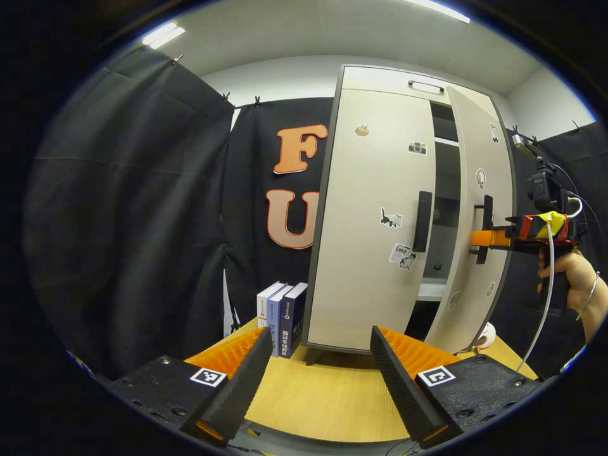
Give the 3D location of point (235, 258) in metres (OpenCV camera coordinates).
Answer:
(-0.406, 0.204, 1.141)

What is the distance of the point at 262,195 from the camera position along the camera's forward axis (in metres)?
1.077

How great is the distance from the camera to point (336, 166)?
0.463 m

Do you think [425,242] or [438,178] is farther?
[438,178]

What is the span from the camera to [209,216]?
1.028 meters

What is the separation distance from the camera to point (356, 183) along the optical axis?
1.487 ft

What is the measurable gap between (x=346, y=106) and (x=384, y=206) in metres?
0.334

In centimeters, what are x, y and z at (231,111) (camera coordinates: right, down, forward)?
(-50.0, -87.0, 107.0)

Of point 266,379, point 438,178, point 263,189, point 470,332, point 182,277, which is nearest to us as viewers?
point 470,332

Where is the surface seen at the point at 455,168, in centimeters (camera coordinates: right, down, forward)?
(54.8, -25.4, 56.3)

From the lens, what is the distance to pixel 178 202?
82.3 cm

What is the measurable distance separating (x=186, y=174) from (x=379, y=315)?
40.48 inches

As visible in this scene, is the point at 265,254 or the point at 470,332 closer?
the point at 470,332

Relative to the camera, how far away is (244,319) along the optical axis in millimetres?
1197

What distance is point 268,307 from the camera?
56.2cm

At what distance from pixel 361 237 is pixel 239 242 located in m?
0.848

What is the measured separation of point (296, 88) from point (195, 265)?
1369 millimetres

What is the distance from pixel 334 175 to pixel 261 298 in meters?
0.446

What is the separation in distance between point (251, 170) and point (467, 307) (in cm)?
119.5

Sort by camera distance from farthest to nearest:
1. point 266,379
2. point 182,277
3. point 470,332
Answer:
1. point 182,277
2. point 266,379
3. point 470,332

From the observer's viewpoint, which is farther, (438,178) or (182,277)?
(182,277)

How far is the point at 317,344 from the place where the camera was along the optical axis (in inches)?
19.57

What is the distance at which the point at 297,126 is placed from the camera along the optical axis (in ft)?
3.327
